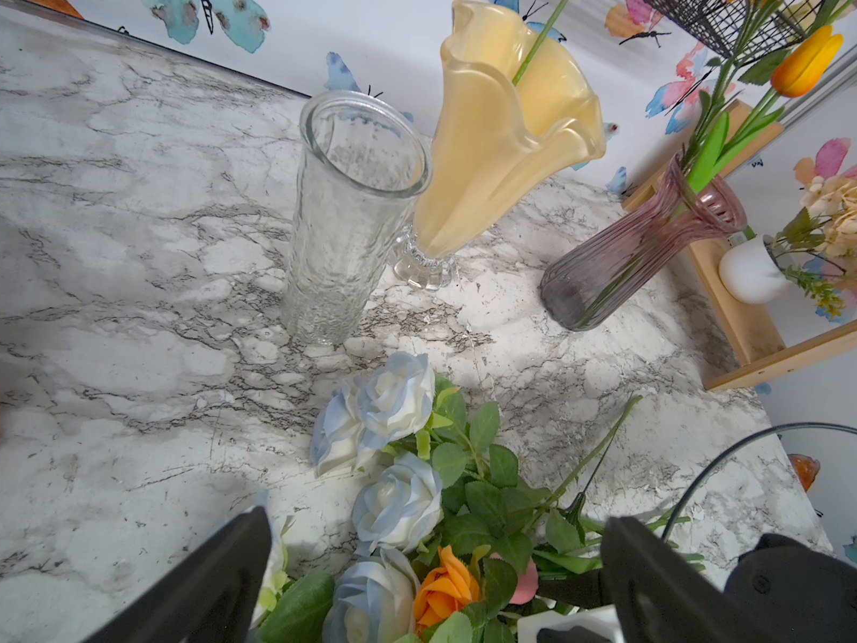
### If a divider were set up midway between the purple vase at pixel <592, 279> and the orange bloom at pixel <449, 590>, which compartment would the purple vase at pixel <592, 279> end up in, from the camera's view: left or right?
Right

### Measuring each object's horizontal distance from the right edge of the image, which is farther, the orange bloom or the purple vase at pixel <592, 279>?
The orange bloom

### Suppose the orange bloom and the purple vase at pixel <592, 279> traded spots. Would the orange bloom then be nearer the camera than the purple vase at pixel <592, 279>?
No

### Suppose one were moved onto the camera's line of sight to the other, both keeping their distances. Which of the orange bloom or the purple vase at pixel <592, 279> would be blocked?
The purple vase

